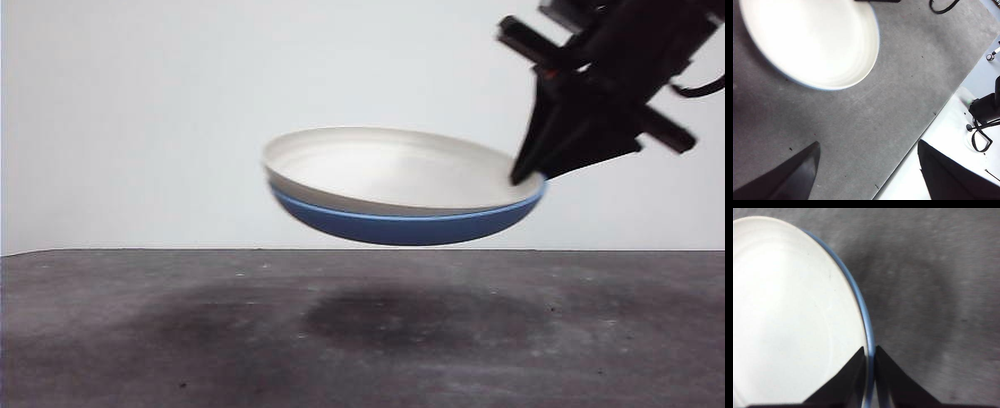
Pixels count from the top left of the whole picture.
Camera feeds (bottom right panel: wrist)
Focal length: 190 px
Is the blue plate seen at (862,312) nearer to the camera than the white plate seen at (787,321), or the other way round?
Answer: blue plate
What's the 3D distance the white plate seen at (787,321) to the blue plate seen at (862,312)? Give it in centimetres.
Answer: 8.3
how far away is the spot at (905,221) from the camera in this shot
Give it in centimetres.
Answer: 27.5
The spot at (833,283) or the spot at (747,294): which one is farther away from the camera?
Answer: spot at (747,294)
